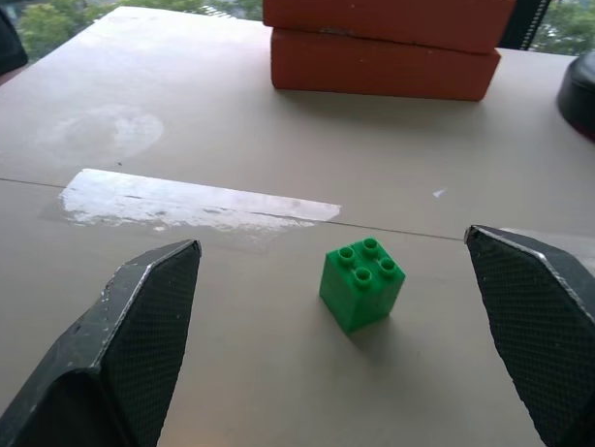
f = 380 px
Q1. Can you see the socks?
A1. no

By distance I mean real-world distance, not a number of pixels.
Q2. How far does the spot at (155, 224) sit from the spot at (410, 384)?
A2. 7.3 inches

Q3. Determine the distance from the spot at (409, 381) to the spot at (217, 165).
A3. 8.5 inches

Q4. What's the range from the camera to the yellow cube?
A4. The camera can't see the yellow cube from here.

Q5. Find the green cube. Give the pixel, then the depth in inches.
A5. (360, 283), 7.2 inches

